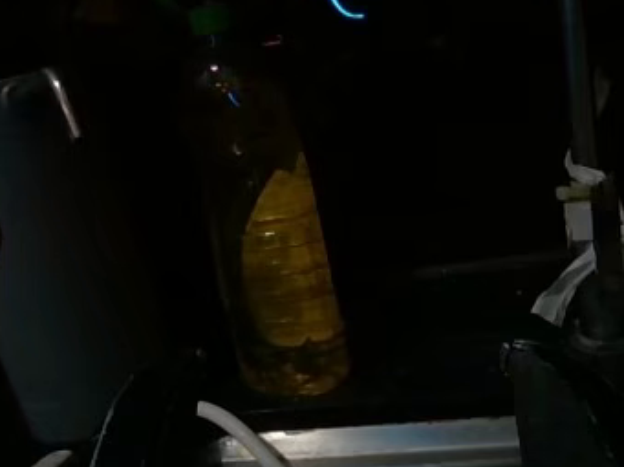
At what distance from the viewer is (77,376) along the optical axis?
47.5 cm

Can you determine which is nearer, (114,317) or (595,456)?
(595,456)

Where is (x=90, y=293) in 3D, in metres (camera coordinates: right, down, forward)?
(-0.143, 0.038, 0.471)

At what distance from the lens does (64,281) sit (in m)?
0.464

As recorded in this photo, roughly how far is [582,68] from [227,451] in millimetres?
321

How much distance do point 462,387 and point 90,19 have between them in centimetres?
37.7

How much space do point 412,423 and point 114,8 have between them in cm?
36.3

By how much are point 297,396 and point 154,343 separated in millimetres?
105

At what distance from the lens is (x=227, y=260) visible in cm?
51.0

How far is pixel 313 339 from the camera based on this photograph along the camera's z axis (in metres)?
0.500

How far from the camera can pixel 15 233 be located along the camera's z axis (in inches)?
17.79

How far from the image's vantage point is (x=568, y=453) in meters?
0.084

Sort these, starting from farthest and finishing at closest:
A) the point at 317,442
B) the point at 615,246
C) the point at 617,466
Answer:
the point at 317,442
the point at 615,246
the point at 617,466

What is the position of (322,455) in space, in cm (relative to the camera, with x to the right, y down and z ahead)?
(0.7, 13.9, 46.4)

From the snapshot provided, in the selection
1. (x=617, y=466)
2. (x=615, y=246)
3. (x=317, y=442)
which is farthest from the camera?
(x=317, y=442)

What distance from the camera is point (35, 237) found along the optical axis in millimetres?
454

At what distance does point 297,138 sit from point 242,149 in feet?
0.116

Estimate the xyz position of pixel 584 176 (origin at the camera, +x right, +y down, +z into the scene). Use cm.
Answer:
(15.8, -3.3, 43.5)

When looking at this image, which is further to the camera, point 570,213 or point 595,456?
point 570,213

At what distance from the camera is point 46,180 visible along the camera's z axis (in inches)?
17.78

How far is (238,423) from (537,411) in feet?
1.300

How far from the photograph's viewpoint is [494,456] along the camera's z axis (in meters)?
0.433

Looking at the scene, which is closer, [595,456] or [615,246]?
[595,456]
